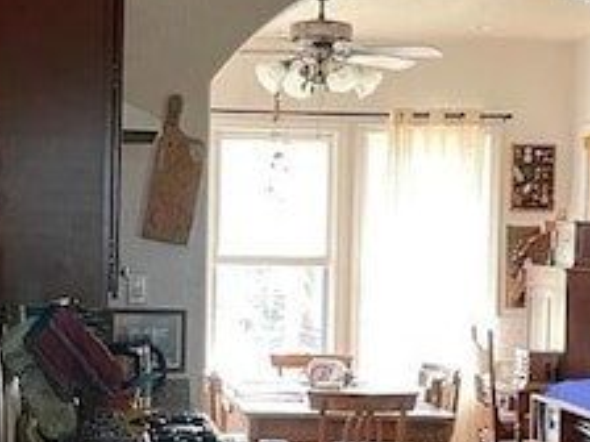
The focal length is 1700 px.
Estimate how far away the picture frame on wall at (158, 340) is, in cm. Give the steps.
Edges: (112, 337), (187, 337)
True size ≈ 26.5 cm
Apparent size = 187 - 112 = 75 px
Distance = focal length · true size / apparent size = 1700 · 26.5 / 75 = 600.7 cm
